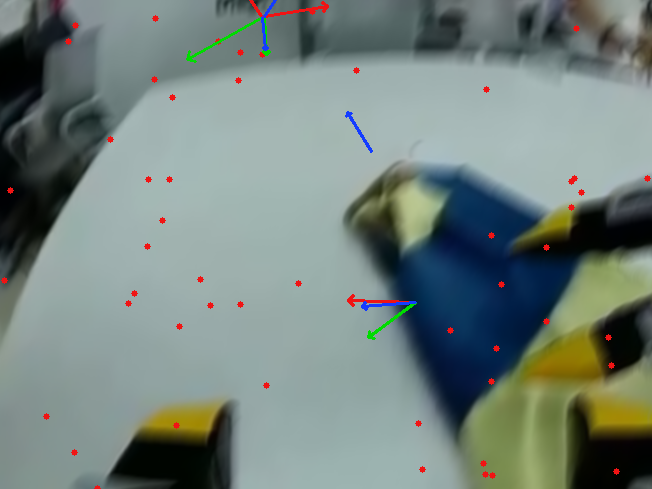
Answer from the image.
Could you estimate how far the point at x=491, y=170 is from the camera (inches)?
16.1
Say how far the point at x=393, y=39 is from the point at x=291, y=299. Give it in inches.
70.9
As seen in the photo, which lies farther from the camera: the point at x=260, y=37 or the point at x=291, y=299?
point at x=260, y=37
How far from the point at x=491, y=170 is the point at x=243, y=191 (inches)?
11.4
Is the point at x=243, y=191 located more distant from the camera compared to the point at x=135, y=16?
No.
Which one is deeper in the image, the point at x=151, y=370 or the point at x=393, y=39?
point at x=393, y=39
